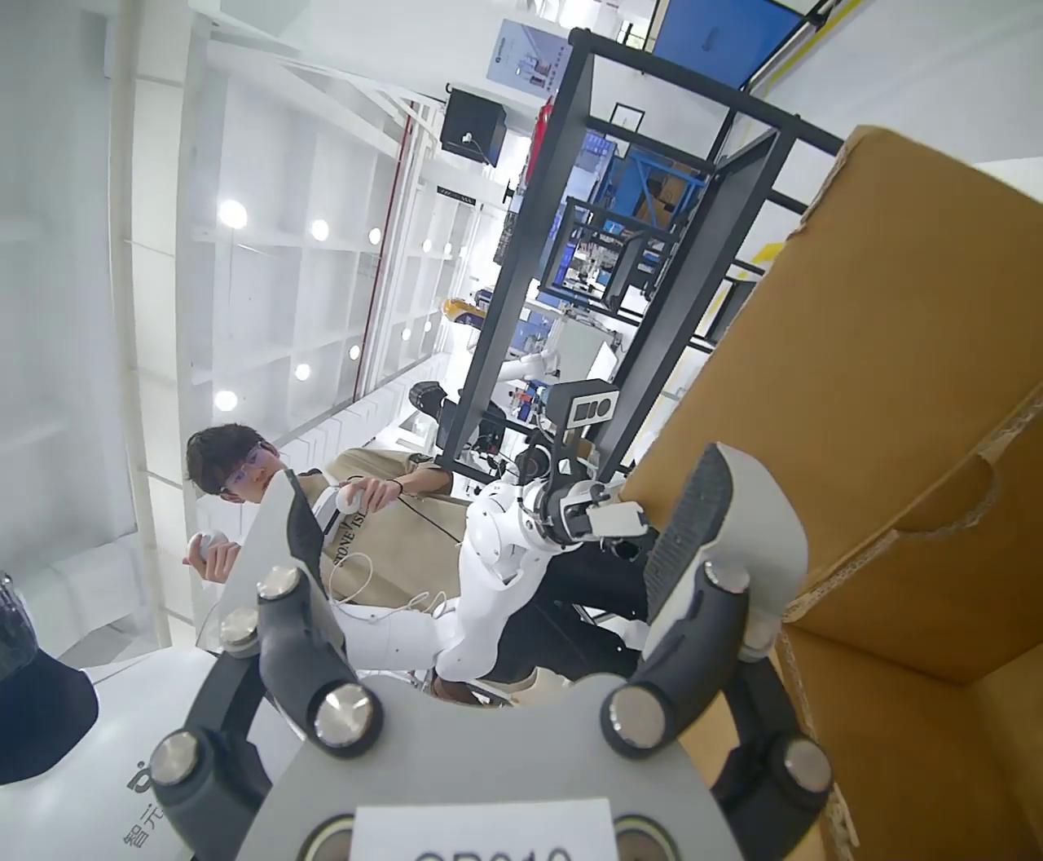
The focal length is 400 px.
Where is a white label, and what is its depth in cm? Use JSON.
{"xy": [541, 829], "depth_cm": 5.0}
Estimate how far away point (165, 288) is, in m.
3.462
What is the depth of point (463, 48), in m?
3.238
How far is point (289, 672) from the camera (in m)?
0.065
